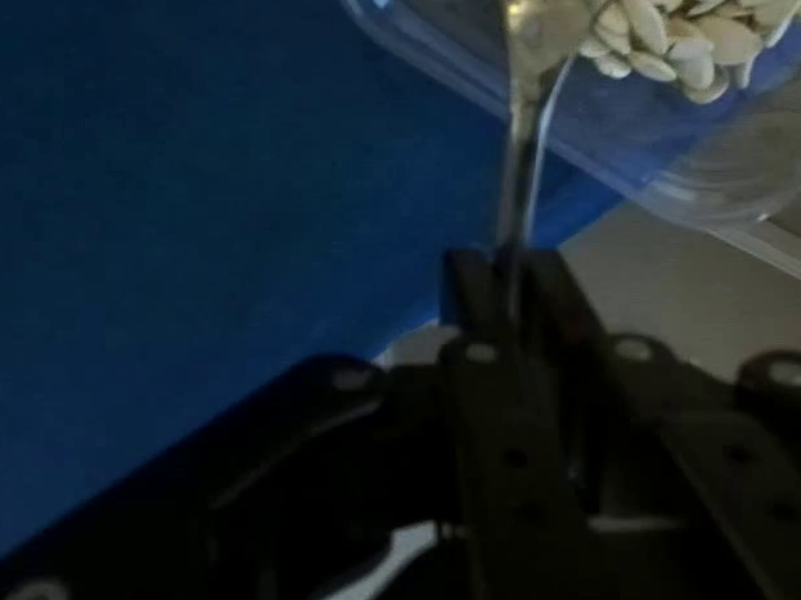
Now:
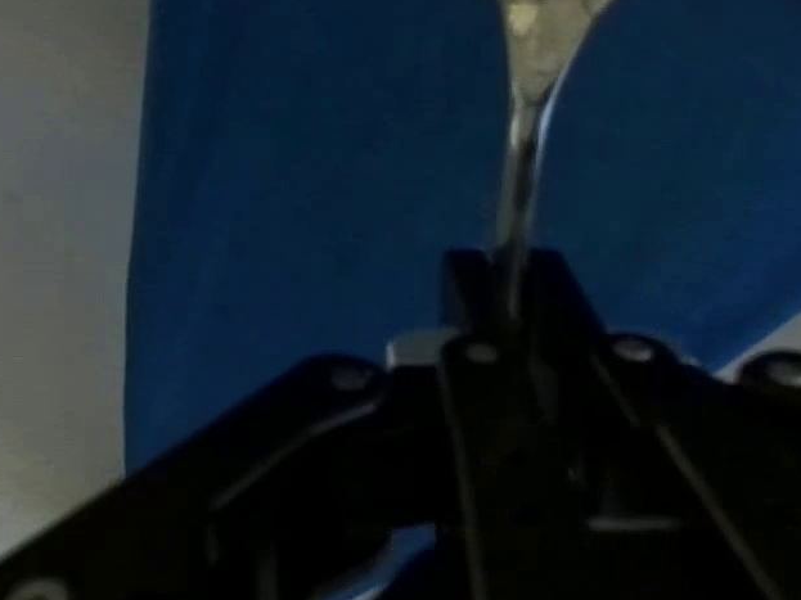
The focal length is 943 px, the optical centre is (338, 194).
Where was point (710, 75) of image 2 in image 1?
[301, 118]
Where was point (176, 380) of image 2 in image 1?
out of view
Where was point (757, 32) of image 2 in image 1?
[336, 85]
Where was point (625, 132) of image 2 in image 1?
[237, 163]
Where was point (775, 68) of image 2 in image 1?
[355, 118]
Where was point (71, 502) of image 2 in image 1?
out of view
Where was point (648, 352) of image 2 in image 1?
on the gripper
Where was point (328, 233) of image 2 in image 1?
out of view
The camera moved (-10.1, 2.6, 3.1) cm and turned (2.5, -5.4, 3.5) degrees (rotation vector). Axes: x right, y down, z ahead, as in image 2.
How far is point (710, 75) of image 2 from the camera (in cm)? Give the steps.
Same point in image 1: (301, 118)
Lens distortion: small
Without the rotation = (301, 118) rotated by (-2.5, 5.4, -3.5) degrees = (387, 159)
Shift in x = 387 − 710 = -323 px
Pixels from centre = 387 − 338 = 49 px
Depth = (focal length × move right − pixels from centre × move ahead) / shift = (943 × (-10.1) − 49 × 3.1) / (-323) = (-9524.3 − 151.9) / (-323) = -9676.2 / (-323) = 30.0 cm
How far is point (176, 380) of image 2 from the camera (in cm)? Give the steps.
Same point in image 1: out of view, so can't triangulate
Depth ≈ 42.9 cm
